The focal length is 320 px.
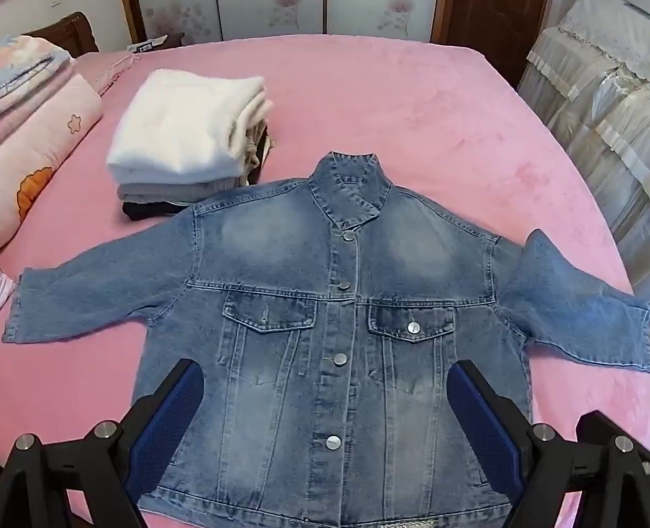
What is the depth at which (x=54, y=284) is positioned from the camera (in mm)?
432

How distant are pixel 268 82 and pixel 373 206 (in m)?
0.630

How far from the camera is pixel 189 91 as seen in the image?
0.546 m

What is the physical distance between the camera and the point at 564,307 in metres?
0.403

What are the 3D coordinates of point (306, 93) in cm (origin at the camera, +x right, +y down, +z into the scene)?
(-4.9, -47.6, 81.5)

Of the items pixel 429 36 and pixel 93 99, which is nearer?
pixel 93 99

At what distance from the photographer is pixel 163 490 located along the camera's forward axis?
280mm

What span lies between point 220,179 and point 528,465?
0.530 m

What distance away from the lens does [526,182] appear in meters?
0.597

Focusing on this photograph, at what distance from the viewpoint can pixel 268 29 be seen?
5.433 feet

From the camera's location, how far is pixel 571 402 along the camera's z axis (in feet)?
1.109

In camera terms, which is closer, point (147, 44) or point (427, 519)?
point (427, 519)

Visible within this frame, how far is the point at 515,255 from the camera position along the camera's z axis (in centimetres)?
47.6

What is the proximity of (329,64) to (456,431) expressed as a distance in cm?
108.8

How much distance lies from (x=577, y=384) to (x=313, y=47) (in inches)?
52.84

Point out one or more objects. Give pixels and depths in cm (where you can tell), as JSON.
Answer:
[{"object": "blue denim jacket", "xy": [338, 340], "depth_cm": 40.3}, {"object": "cloth-covered cabinet", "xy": [637, 130]}, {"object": "pink bed", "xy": [427, 119], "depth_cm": 73.0}]

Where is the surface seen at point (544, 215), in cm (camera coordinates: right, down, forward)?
(44.1, -10.2, 53.9)

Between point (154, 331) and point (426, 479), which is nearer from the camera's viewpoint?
point (426, 479)
